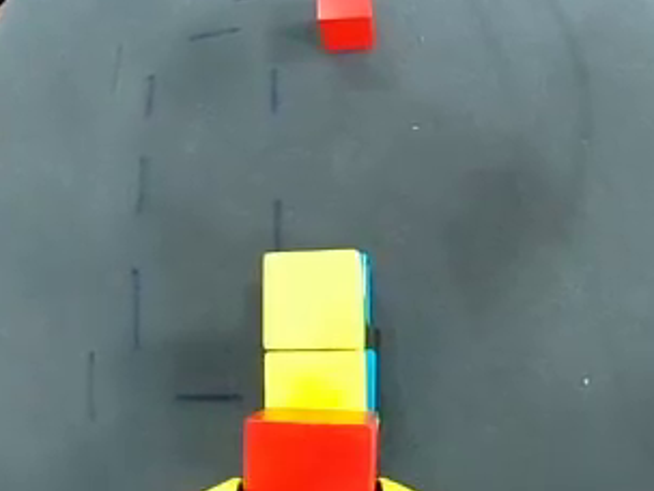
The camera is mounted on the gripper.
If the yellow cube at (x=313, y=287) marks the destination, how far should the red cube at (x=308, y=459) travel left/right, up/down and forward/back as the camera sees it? right 0.1 cm, then up 4.4 cm, then forward 3.0 cm
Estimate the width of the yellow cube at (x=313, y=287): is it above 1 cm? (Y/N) Y
